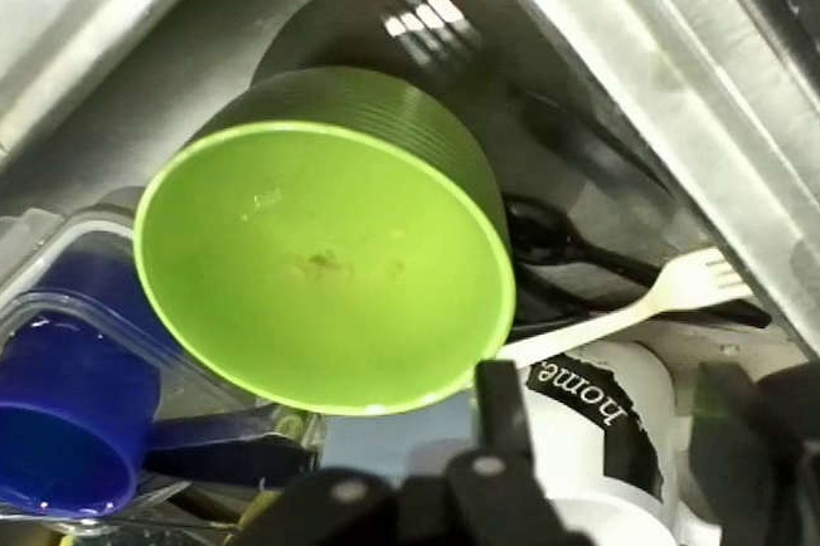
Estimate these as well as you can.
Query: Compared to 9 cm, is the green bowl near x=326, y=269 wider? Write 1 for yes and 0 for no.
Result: 1
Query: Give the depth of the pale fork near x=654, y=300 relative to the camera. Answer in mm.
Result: 426
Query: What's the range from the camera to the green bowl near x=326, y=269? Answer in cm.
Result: 39.7
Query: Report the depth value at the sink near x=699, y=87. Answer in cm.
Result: 23.1
